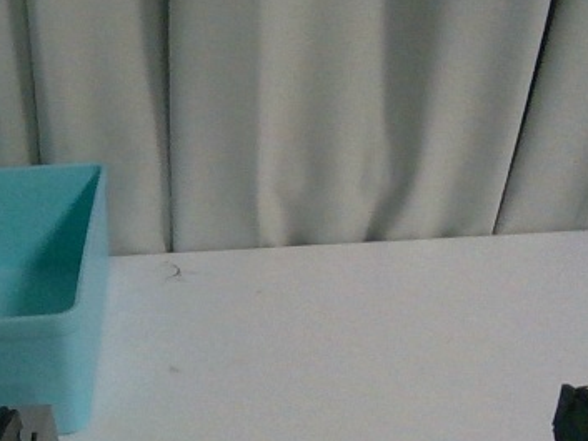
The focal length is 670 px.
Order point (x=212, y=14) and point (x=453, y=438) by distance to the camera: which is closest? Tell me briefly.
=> Comparing point (x=212, y=14) with point (x=453, y=438), the nearer to the camera is point (x=453, y=438).
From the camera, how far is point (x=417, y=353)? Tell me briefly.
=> From the lens, point (x=417, y=353) is about 517 millimeters away.
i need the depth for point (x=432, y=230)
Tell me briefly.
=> The range from the camera to point (x=432, y=230) is 679 millimeters.
